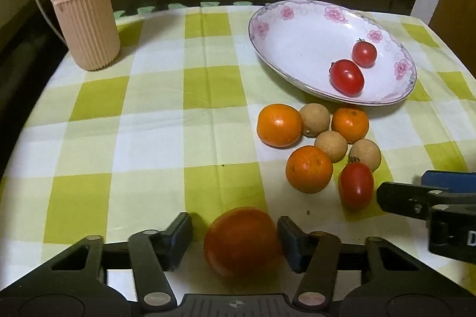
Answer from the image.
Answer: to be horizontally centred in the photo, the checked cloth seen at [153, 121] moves right.
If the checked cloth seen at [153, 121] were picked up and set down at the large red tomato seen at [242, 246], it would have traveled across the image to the right.
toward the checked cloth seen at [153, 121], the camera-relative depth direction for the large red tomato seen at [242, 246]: farther
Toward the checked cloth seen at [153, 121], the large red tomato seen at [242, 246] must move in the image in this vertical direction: up.
